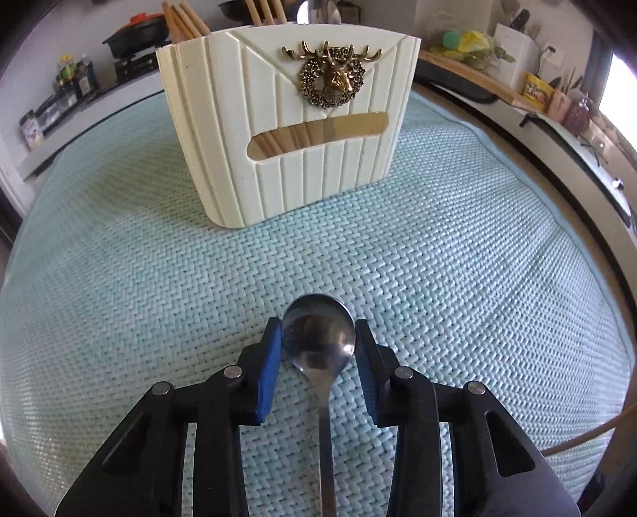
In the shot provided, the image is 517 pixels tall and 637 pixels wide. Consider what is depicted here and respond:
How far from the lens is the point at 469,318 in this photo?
0.13m

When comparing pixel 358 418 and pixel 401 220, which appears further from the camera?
pixel 401 220

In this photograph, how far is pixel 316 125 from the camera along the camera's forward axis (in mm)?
123

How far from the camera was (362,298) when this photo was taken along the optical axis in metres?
0.14

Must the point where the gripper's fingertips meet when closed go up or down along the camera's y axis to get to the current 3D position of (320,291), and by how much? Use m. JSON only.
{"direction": "up", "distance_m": 0.019}

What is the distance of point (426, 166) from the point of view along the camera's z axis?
0.702 feet

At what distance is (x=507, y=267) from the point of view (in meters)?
0.15

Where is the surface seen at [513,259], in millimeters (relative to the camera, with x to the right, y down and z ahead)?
(166, -3, 158)

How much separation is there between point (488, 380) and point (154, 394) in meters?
0.17

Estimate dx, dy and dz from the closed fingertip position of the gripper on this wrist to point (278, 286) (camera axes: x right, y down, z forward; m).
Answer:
(-0.022, -0.022, 0.008)

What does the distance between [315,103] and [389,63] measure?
55 millimetres

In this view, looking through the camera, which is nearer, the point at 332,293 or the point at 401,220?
the point at 332,293

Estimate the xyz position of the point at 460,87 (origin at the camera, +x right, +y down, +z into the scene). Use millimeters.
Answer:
(277, -339, 322)

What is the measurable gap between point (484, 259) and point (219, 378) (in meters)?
0.19

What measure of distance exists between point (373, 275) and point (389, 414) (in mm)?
91

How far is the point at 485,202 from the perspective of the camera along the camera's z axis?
194mm

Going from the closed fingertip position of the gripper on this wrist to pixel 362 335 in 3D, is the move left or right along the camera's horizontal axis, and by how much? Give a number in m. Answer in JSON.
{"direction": "right", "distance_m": 0.020}

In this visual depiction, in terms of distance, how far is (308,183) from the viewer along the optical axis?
158 mm

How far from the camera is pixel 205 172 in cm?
12.0

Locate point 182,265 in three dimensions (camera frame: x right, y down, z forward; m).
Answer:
(-0.088, 0.002, 0.144)

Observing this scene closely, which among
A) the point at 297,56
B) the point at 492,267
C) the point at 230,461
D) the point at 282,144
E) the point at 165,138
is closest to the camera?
the point at 230,461

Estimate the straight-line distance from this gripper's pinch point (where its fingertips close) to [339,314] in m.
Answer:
0.02

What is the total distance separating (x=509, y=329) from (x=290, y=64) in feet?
0.67

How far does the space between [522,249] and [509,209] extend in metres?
0.05

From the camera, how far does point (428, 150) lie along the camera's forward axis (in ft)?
0.76

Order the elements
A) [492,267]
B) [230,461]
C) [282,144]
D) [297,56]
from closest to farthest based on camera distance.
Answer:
[230,461], [297,56], [282,144], [492,267]

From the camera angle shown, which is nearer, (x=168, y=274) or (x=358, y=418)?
(x=358, y=418)
